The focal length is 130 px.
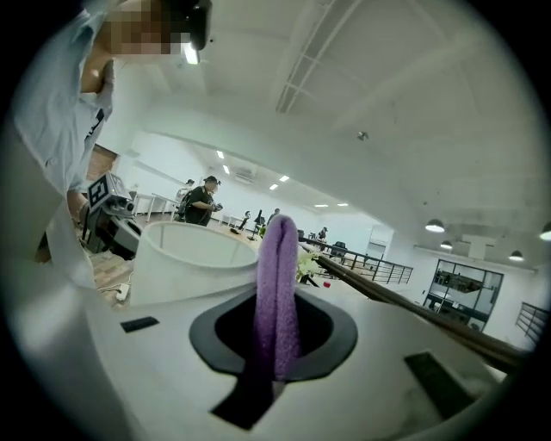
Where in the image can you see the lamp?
[194,259]

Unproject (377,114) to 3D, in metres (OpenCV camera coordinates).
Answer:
(1.765, -1.826, 1.566)

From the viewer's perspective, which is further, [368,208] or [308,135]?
[368,208]

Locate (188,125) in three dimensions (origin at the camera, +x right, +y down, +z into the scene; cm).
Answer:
(-175.2, -184.4, 196.4)

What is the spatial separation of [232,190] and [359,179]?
571.2 cm

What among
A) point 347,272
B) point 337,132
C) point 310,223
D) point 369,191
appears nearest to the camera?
point 347,272

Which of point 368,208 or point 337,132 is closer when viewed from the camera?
point 337,132

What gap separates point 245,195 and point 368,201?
549.3 cm

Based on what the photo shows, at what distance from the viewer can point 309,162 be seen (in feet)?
8.463

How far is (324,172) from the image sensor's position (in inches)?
105.12

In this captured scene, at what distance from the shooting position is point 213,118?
2046 mm

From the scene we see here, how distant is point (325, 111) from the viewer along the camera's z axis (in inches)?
79.99

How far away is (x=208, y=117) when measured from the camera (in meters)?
2.017

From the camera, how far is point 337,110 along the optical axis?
1906 mm

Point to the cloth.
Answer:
[277, 294]

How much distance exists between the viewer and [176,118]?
186.4cm

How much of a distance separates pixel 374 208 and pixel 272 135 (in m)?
3.194

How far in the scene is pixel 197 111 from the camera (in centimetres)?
193.2

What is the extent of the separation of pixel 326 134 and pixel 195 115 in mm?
2733
